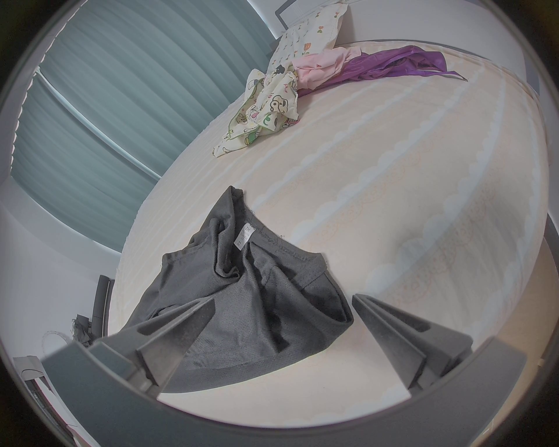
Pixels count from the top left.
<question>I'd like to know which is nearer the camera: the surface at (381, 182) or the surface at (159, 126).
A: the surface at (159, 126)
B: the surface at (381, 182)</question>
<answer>B</answer>
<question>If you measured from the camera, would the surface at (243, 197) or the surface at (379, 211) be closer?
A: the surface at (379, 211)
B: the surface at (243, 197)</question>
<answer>A</answer>
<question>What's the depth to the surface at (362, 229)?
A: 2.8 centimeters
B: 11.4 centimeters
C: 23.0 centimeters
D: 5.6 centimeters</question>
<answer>B</answer>
